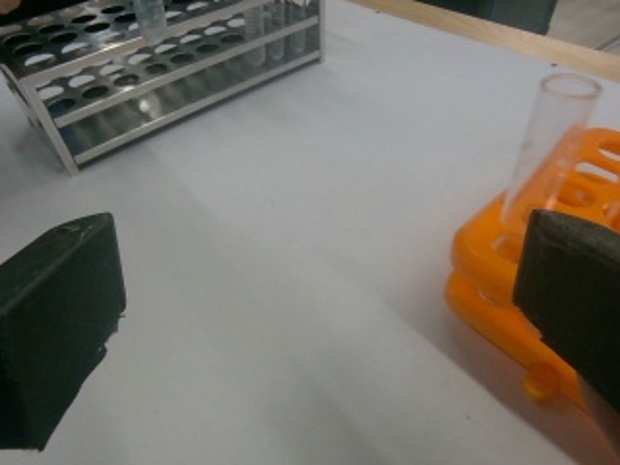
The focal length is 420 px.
The graduated tube at <570, 92> is roughly 1.6 cm across.
Relative to the camera, the graduated tube at <570, 92> sits at a depth of 11.8 cm.
Along the camera's viewing axis, the metal rack at <101, 86> is 29.5 cm out.
